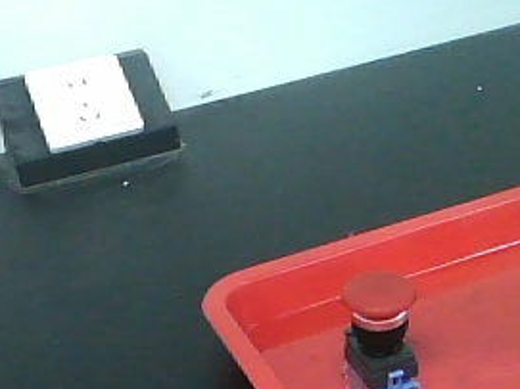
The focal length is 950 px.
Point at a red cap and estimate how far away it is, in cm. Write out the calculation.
Pixel: (378, 297)
Edges: (344, 301), (413, 301)
Span in pixels = 413 − 344 = 69 px
Actual span ≈ 3.5 cm
Distance from the camera = focal length × actual span ÷ span in pixels = 950 × 3.5 ÷ 69 = 48.2 cm
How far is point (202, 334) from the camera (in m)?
0.609
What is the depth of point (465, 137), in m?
0.806
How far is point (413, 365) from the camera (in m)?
0.502
